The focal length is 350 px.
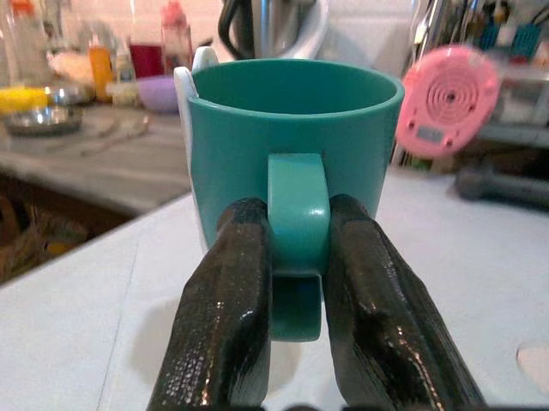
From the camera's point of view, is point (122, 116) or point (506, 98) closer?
point (506, 98)

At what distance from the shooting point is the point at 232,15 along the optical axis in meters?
0.723

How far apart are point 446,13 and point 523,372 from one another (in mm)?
499

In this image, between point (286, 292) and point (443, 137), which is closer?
point (286, 292)

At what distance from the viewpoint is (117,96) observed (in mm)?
945

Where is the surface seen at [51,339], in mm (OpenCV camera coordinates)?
(-146, 90, 225)

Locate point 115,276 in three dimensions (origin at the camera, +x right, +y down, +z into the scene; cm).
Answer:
(-13.4, 6.4, 28.9)

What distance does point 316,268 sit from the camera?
0.082 metres

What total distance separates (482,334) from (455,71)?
36.7 centimetres

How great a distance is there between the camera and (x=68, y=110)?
775mm

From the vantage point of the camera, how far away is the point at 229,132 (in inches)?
3.86

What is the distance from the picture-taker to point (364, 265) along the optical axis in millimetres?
65

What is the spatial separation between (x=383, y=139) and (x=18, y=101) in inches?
37.03

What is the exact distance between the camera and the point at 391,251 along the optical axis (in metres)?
0.070

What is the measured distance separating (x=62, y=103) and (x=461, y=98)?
919mm

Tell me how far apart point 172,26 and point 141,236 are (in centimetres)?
80.7

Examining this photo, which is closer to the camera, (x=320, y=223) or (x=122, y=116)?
(x=320, y=223)

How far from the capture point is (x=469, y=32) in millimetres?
619

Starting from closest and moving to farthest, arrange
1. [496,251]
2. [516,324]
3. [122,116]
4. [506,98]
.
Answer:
[516,324] < [496,251] < [506,98] < [122,116]

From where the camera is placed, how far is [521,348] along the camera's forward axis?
0.771ft

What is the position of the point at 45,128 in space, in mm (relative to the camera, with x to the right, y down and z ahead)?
(-450, -140, 677)

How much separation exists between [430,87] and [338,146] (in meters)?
0.452

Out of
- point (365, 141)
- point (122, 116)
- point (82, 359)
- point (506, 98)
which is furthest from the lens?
point (122, 116)
